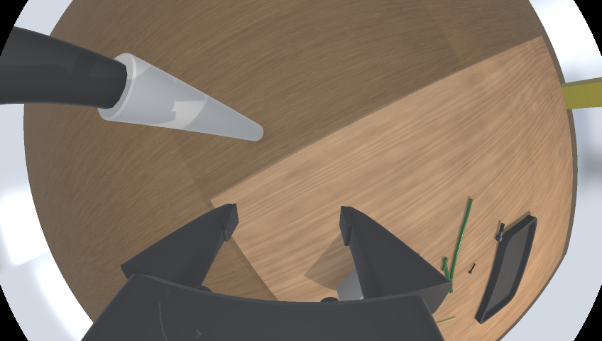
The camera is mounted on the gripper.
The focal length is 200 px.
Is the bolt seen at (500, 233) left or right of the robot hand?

right

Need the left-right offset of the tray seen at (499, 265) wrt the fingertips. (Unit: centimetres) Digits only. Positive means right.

+33.9

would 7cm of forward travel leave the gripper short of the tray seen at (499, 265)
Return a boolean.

false

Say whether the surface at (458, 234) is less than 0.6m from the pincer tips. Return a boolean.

true

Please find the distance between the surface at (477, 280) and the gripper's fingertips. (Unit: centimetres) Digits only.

35.1

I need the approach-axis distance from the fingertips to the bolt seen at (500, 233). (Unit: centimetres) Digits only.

4.7

